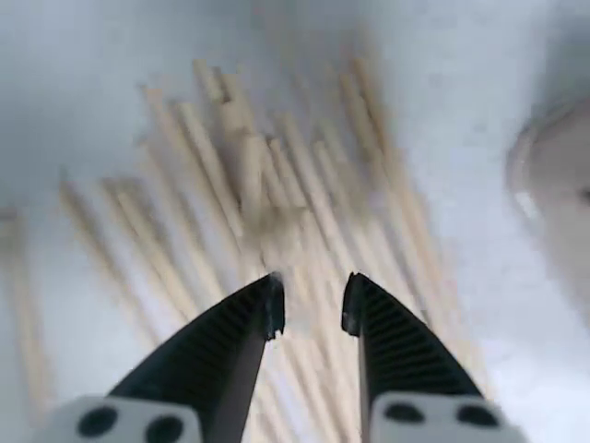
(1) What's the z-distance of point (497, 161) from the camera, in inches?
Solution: about 5.8 in
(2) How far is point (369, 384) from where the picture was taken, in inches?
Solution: about 3.4 in
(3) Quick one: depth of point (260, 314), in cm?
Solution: about 11.9 cm
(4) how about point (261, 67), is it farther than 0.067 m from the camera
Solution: yes
